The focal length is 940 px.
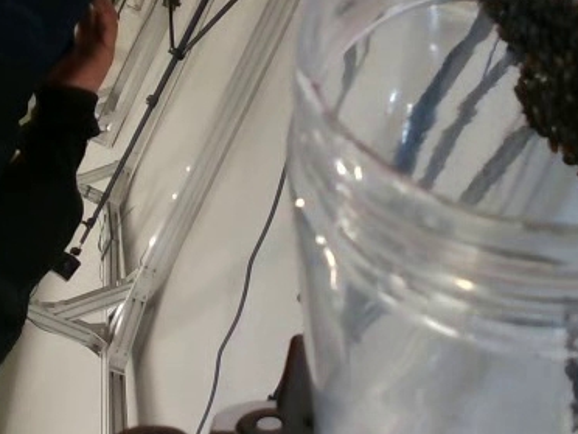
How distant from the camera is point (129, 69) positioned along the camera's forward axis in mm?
4741

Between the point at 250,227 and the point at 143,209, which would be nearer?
the point at 250,227

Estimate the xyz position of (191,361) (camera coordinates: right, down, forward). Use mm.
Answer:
(-251, 375, 2430)

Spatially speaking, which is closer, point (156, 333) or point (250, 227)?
point (250, 227)

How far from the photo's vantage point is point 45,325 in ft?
10.387

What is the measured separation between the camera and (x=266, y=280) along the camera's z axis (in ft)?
7.116

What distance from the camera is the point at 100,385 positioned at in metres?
2.880

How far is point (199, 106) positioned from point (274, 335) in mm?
1748

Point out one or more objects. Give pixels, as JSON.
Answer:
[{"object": "jar", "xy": [482, 308]}]

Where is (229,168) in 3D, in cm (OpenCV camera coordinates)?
(-18.8, -15.2, 294.7)

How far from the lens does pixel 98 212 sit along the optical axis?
4397mm

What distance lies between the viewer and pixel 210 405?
2112 mm

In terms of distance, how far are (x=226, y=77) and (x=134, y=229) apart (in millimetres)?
786

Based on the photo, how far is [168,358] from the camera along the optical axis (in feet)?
8.658

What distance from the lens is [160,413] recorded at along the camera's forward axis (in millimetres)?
2482

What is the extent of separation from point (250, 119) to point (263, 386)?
123.9cm

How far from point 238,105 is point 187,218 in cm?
41.6
